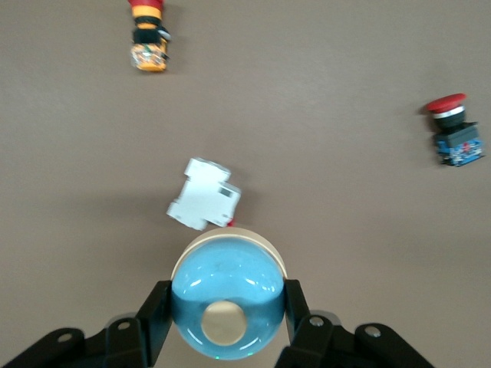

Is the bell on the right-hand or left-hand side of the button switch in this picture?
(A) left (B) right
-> B
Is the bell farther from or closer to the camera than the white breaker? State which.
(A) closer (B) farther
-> A
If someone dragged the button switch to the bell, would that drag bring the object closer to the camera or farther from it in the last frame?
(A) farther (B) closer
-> B
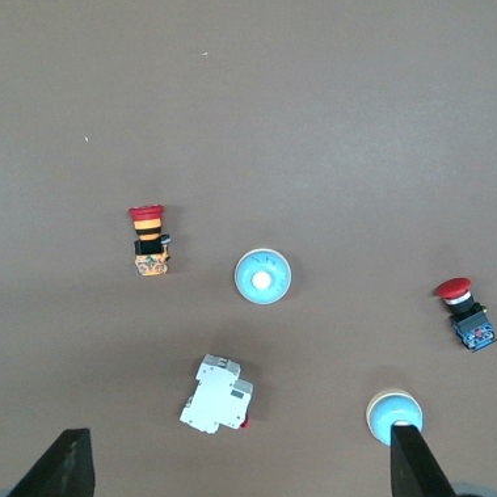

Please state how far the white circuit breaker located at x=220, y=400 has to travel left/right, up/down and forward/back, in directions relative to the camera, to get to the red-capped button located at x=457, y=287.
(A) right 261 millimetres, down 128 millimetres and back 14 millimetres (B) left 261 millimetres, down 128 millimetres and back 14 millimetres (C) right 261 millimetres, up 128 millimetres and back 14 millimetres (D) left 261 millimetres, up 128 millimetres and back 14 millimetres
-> C
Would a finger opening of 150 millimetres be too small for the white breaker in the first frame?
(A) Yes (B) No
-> B
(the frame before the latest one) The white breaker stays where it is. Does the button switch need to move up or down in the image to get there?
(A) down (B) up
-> A
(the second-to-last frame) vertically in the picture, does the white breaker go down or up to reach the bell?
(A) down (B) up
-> A
